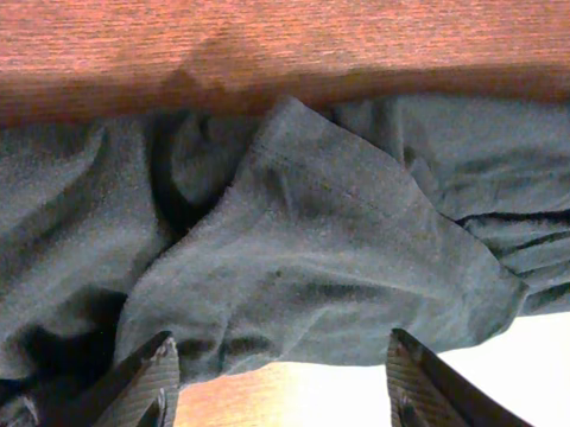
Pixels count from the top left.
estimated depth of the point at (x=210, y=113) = 168 millimetres
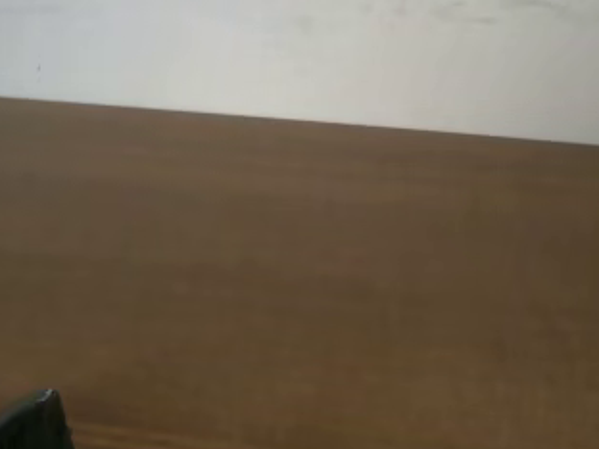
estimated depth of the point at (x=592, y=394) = 322 millimetres
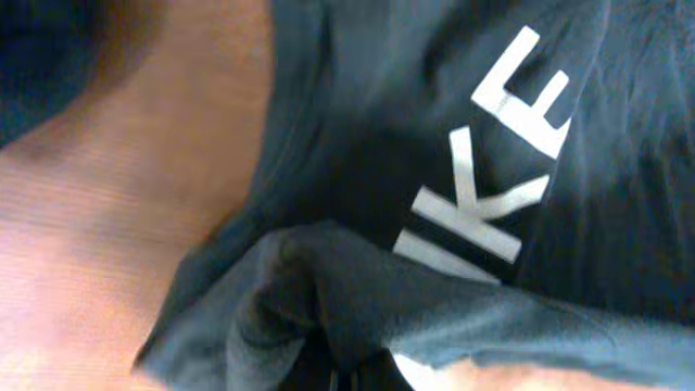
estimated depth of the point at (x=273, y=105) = 186 millimetres
